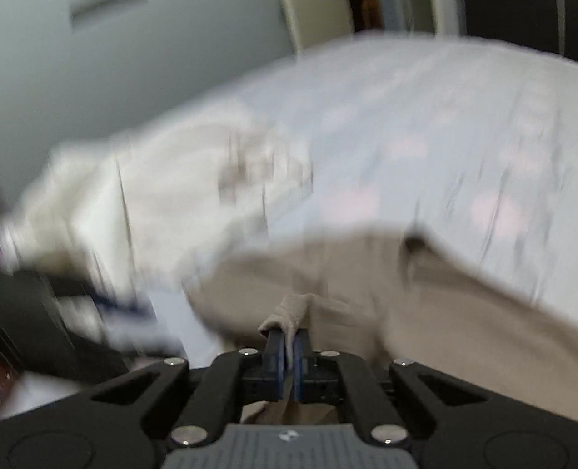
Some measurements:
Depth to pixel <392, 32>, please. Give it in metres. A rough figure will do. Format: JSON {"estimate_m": 2.99}
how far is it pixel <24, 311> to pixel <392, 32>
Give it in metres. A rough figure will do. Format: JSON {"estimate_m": 3.77}
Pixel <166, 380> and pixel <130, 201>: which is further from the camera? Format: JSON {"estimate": "pixel <130, 201>"}
